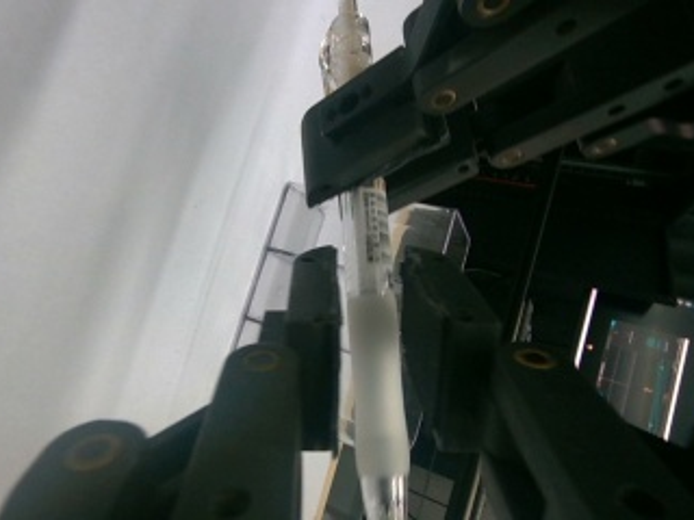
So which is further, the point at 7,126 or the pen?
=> The point at 7,126, by depth.
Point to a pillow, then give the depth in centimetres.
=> The camera can't see the pillow from here.
